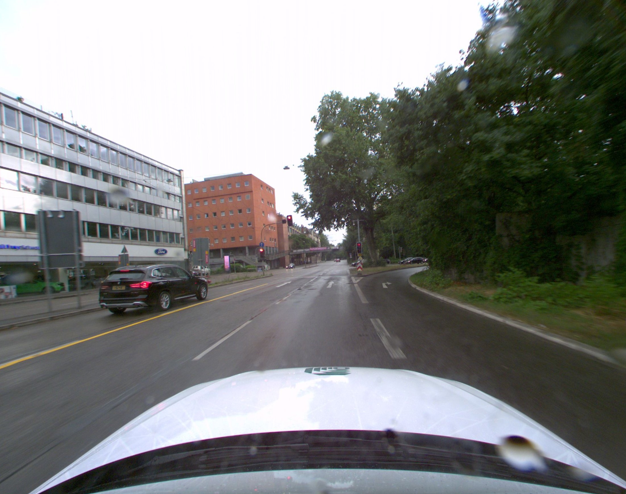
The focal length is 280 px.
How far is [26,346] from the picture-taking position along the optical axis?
5.85 meters

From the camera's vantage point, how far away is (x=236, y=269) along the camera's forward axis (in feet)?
228

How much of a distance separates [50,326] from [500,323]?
11943 millimetres

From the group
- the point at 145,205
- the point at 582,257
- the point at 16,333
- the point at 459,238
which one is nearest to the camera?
the point at 16,333

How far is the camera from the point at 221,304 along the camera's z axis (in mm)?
10415

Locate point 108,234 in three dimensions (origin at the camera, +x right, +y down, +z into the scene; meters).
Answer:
(-22.74, -1.32, 31.69)

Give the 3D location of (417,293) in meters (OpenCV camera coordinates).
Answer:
(4.94, 2.16, 12.78)

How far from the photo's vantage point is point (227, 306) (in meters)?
9.98

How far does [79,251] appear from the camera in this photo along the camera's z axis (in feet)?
35.5

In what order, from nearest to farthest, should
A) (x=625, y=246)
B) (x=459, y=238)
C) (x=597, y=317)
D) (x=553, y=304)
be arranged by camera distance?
(x=597, y=317) < (x=553, y=304) < (x=625, y=246) < (x=459, y=238)

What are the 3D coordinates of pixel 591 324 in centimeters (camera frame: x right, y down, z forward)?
(514, 140, 482)

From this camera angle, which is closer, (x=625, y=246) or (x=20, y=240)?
(x=625, y=246)

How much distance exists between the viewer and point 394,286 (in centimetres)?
1656

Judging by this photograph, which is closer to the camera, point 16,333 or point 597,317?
point 597,317

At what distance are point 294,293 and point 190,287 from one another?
4.56m

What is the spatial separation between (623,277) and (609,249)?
2142 mm

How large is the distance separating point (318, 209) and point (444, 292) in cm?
3112

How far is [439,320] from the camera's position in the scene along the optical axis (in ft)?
21.6

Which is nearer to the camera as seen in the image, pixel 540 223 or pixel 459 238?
pixel 540 223

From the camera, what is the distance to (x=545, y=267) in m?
9.95

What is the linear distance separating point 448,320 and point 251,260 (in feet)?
252

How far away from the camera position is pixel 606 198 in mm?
8214

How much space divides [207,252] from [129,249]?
1947 centimetres
